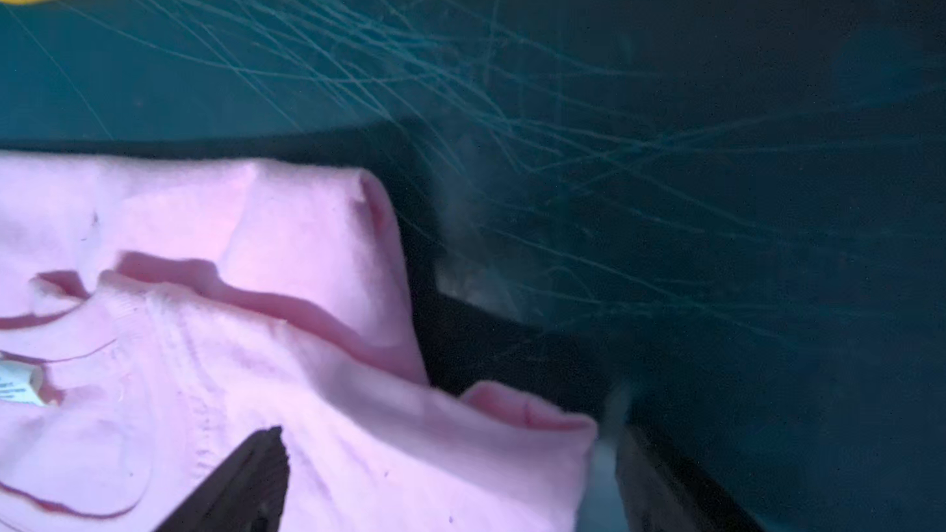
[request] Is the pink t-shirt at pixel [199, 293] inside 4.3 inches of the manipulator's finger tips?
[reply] yes
